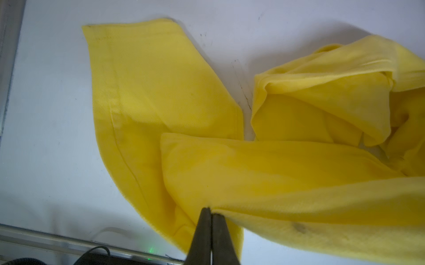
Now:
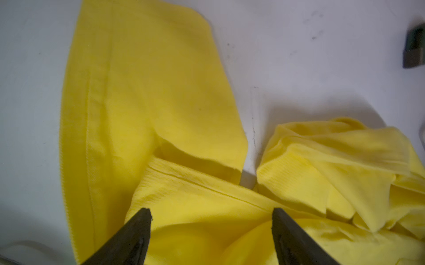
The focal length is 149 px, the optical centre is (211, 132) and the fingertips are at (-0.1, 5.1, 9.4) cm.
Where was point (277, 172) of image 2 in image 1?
[270, 120]
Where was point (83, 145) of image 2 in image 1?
[115, 141]
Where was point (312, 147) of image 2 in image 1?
[282, 79]
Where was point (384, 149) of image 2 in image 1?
[360, 55]
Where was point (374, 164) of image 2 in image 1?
[349, 71]
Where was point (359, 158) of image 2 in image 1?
[335, 71]
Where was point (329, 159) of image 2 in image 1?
[304, 84]
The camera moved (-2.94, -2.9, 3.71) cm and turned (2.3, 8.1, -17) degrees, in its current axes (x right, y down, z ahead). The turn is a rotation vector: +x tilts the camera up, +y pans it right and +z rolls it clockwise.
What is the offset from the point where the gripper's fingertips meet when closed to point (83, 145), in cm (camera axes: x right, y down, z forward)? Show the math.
Same point in image 1: (115, 141)
Lens distortion: small, but non-square pixels can throw off triangulation
Depth by eye ~ 15.0 cm
Right of the camera = (x - centre x) * depth / focal length = (83 - 211) * 15.0 / 149 = -12.9 cm
Down from the camera = (y - centre y) * depth / focal length = (145 - 132) * 15.0 / 149 = 1.3 cm
From the fingertips = (right, down, depth) - fingertips = (-12.9, 1.3, 15.0) - (-0.1, 5.1, 9.4) = (-12.8, -3.8, 5.6) cm
Between the fingers? no
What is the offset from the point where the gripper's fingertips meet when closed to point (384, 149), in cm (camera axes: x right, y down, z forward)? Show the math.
Same point in image 1: (360, 55)
Lens distortion: small
With the camera's turn undone = (360, 55) rotated by (-2.3, -8.1, 17) degrees = (334, 109)
Shift in x = 334 - 384 = -50 px
Pixels from centre = 334 - 211 = 123 px
Depth = (focal length * move right - pixels from centre * move ahead) / shift = (149 * (-2.94) - 123 * 3.71) / (-50) = (-438.06 - 456.33) / (-50) = -894.39 / (-50) = 17.9 cm
Right of the camera = (x - centre x) * depth / focal length = (384 - 211) * 17.9 / 149 = 20.8 cm
Down from the camera = (y - centre y) * depth / focal length = (149 - 132) * 17.9 / 149 = 2.0 cm
From the fingertips = (right, down, depth) - fingertips = (20.8, 2.0, 17.9) - (-0.1, 5.1, 9.4) = (20.9, -3.1, 8.5) cm
Between the fingers? no
